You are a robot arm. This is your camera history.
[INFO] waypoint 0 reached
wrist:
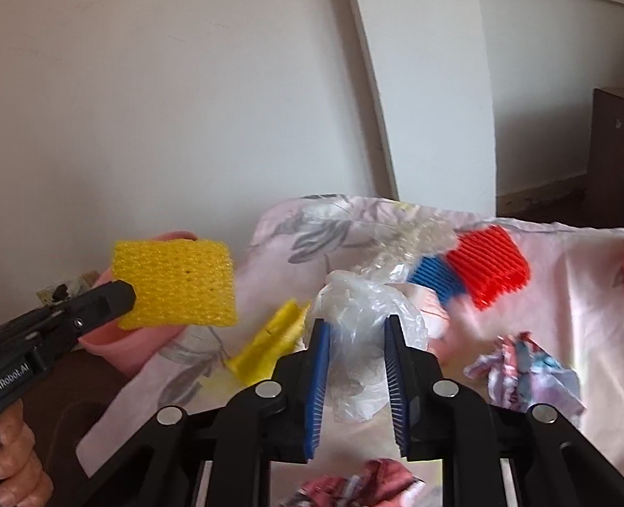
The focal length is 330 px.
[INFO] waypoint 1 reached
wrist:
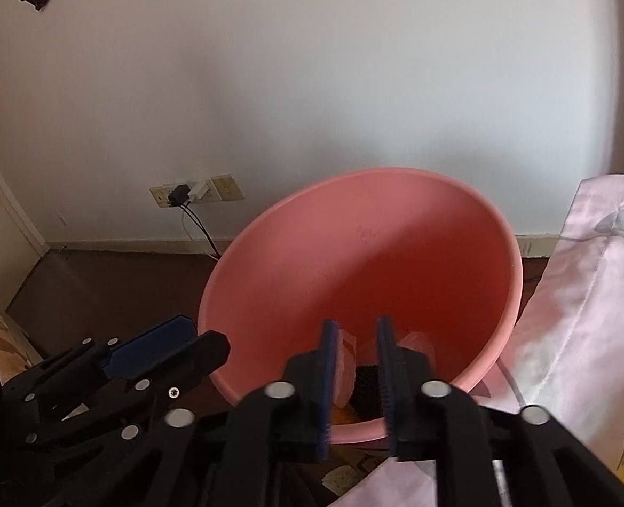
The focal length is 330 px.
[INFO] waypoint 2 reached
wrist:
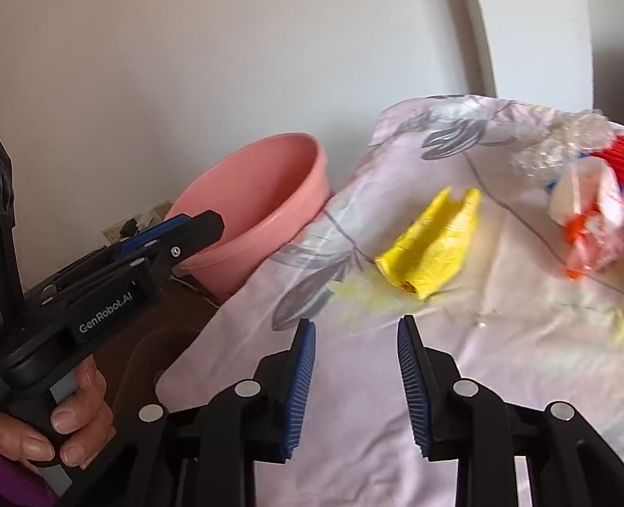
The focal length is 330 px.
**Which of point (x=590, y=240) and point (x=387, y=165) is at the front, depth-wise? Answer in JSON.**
{"estimate": "point (x=590, y=240)"}

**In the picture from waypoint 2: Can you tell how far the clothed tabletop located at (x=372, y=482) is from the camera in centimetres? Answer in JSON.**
{"estimate_cm": 14.3}

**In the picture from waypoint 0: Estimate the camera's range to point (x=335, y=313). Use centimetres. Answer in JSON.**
{"estimate_cm": 12.3}

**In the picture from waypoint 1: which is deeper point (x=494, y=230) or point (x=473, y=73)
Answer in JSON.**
{"estimate": "point (x=473, y=73)"}

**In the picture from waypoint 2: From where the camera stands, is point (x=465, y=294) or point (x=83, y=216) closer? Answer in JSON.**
{"estimate": "point (x=465, y=294)"}

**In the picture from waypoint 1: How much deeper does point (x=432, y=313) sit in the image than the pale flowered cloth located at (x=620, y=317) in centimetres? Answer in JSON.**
{"estimate_cm": 18.6}

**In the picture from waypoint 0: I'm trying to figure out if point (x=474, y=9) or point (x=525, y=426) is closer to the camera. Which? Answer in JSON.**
{"estimate": "point (x=525, y=426)"}

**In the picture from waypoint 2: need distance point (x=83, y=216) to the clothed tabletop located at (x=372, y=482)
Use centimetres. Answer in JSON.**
{"estimate_cm": 141.1}

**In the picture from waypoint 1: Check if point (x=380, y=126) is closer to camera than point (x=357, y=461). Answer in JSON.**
{"estimate": false}

